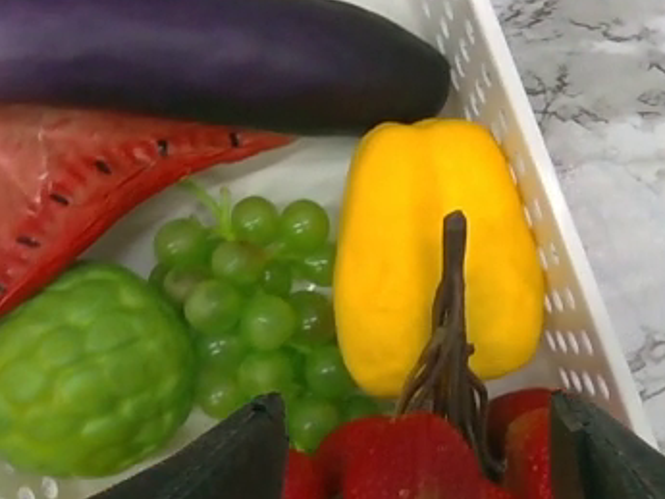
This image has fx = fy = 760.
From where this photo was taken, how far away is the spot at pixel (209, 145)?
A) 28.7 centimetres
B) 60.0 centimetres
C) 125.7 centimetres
A
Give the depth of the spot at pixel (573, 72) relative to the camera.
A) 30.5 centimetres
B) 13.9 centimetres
A
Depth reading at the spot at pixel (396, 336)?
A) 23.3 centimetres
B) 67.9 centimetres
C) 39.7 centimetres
A
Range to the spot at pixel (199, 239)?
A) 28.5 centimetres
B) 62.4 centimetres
A
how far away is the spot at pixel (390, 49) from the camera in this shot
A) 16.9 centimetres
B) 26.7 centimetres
B
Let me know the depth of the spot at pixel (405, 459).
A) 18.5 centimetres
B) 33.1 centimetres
A
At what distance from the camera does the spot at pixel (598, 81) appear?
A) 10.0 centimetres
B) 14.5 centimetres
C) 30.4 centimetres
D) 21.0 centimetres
C
